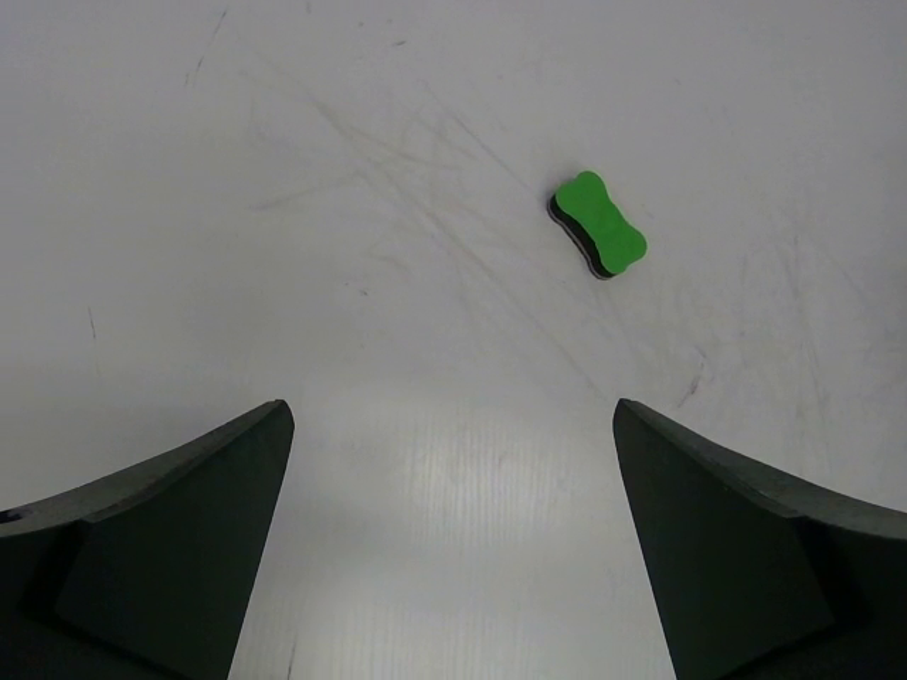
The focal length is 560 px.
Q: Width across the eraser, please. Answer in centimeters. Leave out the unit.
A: 3.8
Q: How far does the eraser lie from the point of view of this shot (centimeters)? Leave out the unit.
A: 38.0
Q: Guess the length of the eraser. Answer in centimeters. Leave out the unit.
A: 7.0
